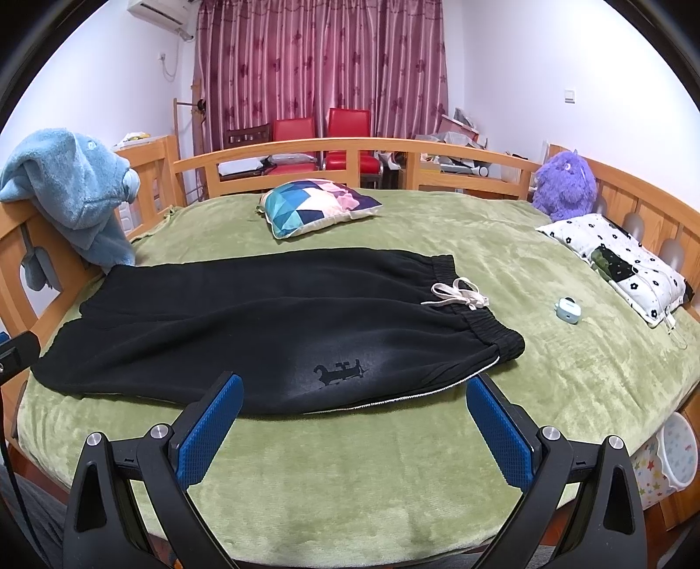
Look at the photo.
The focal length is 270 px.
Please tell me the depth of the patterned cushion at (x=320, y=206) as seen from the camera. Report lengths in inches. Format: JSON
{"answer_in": 29.7}
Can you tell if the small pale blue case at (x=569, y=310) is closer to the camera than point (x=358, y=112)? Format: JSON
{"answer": true}
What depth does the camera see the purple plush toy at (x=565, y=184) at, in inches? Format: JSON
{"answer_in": 35.3}
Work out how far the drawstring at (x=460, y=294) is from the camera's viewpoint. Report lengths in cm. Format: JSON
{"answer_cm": 46.1}
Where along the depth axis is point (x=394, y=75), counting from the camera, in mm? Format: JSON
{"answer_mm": 1819}
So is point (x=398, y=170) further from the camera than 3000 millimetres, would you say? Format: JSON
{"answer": false}
